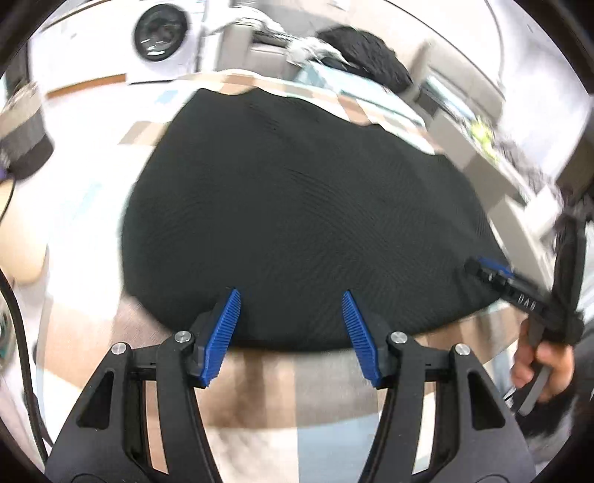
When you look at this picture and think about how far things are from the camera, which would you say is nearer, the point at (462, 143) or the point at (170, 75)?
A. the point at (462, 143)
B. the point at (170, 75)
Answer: A. the point at (462, 143)
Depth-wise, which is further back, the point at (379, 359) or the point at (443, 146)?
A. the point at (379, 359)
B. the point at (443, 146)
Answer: B. the point at (443, 146)
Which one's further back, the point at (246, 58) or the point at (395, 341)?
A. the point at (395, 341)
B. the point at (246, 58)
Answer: B. the point at (246, 58)
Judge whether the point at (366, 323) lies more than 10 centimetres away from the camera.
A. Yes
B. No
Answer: B. No
